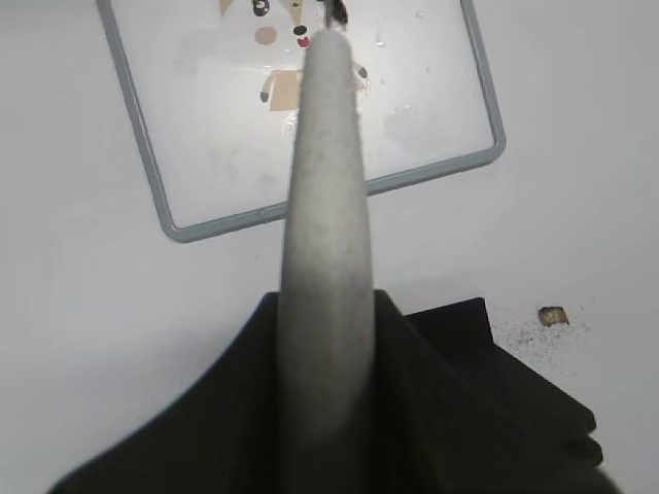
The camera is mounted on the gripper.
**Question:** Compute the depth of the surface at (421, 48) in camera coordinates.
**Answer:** Estimated at 12.6 inches.

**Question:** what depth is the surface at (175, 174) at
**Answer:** Estimated at 12.4 inches.

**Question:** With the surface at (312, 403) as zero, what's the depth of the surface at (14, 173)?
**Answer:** The gap is 8.9 inches.

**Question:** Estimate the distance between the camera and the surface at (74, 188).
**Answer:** 12.5 inches from the camera.

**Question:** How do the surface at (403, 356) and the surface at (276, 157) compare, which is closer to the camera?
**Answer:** Going with the surface at (403, 356).

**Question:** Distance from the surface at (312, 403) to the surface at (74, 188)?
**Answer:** approx 11.1 inches

